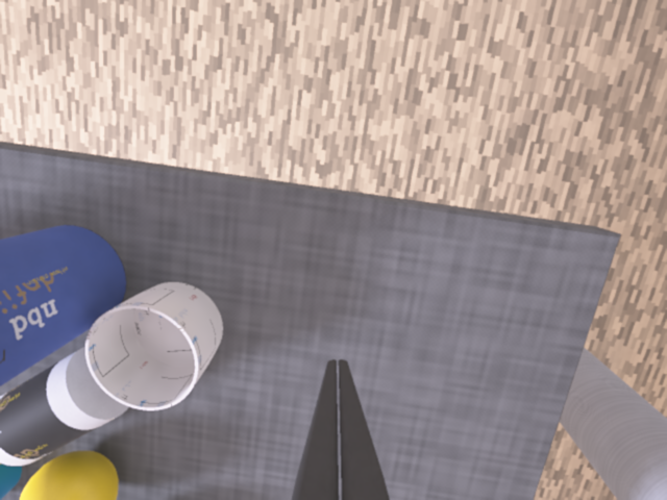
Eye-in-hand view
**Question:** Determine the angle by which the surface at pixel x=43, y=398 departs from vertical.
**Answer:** 60°.

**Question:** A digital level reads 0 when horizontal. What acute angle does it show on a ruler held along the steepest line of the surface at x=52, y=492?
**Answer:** 52°.

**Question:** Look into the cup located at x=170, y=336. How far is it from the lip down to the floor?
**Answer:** 4cm.

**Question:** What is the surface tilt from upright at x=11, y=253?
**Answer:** 0°.

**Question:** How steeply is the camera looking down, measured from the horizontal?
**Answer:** 76°.

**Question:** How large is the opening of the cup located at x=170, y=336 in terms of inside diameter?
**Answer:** 6cm.

